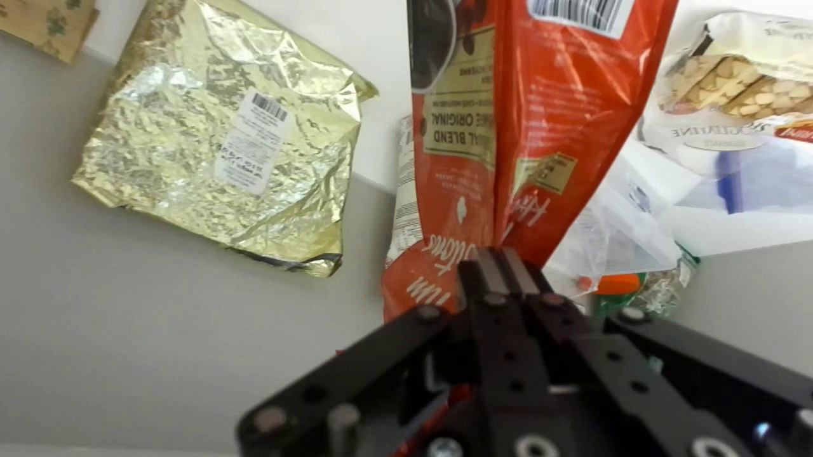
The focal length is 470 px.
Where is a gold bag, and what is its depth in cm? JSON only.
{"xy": [184, 136], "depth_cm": 46.4}
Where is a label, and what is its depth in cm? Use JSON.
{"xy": [251, 143], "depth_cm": 50.9}
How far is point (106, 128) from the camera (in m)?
0.42
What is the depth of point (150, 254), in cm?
46.6
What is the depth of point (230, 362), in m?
0.50
